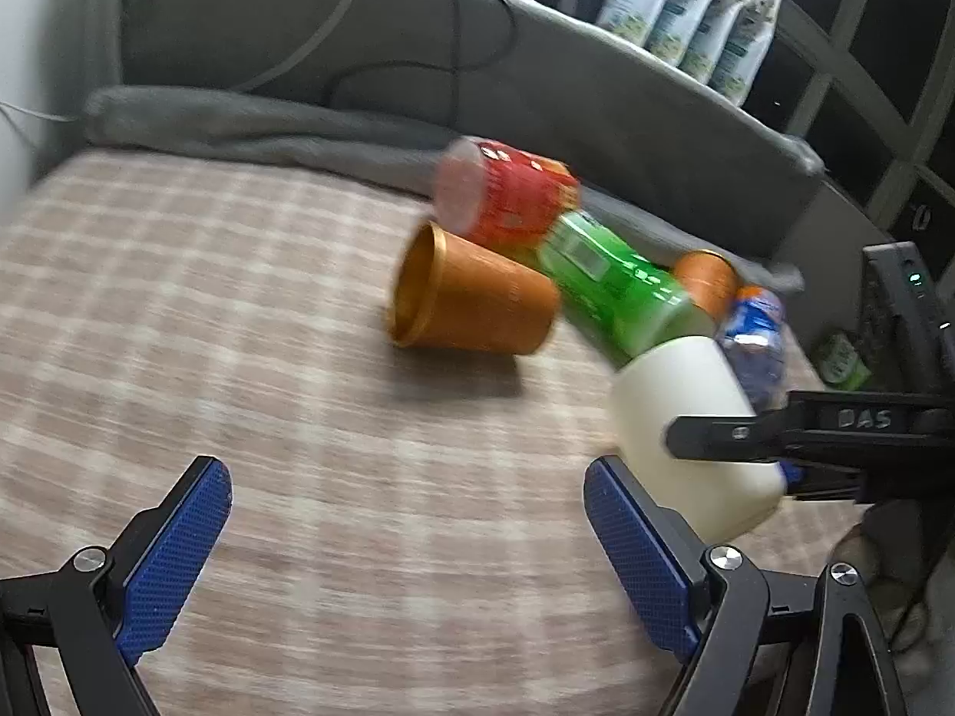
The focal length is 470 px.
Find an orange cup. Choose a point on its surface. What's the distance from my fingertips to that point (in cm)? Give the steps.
Where the fingertips would meet: at (407, 453), depth ~ 13.1 cm
Orange cup: at (462, 295), depth ~ 23.3 cm
Ahead = object depth - fingertip depth = 23.3 - 13.1 = 10.2 cm
Right of the fingertips ~ 2.7 cm
Down from the fingertips ~ -5.2 cm
Distance = sqrt(ahead**2 + right**2 + down**2) = sqrt(10.2**2 + 2.7**2 + (-5.2)**2) = 11.8 cm
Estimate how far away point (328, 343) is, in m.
0.256
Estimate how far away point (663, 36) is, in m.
0.477
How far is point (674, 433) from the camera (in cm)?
17.5
